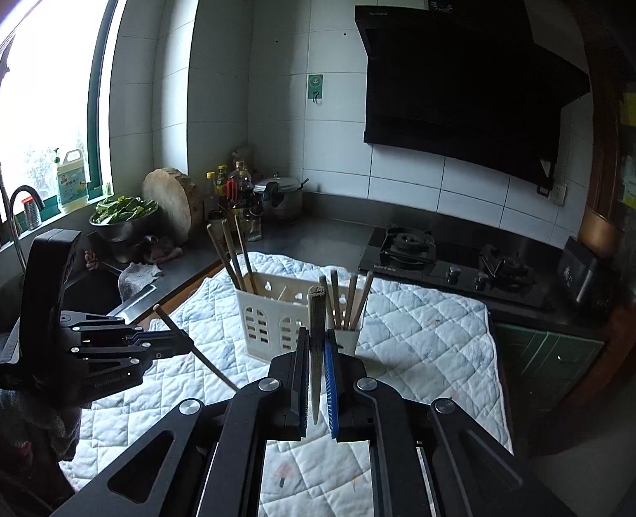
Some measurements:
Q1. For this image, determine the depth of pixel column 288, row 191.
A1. Its depth is about 103.6 centimeters.

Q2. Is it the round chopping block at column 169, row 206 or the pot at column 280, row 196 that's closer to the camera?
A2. Looks like the round chopping block.

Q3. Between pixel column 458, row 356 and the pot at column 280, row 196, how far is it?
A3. Somewhere around 85.5 centimeters.

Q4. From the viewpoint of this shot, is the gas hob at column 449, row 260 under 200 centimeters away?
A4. yes

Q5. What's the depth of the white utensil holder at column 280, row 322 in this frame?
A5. Depth: 35.5 centimeters.

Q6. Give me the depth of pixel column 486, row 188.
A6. I'd estimate 92.0 centimeters.

